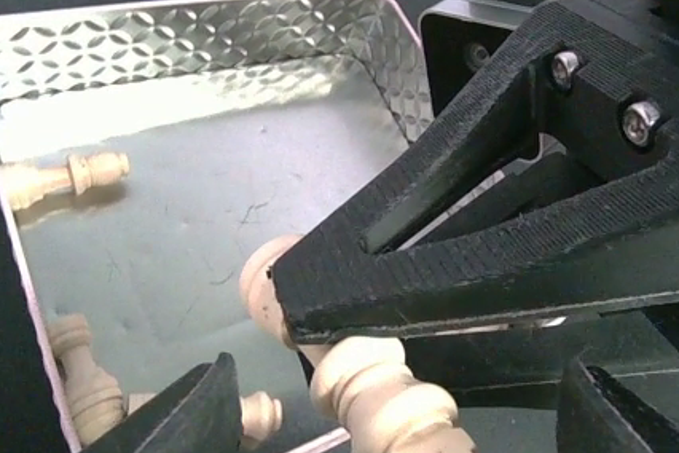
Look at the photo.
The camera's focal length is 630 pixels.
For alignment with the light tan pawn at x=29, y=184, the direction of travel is left.
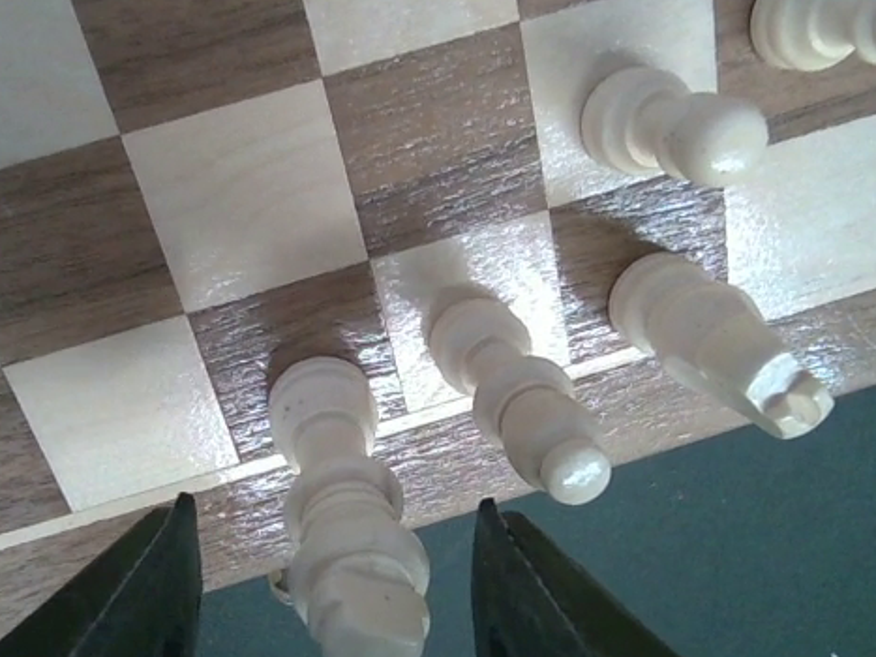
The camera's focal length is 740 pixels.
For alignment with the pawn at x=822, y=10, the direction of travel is right.
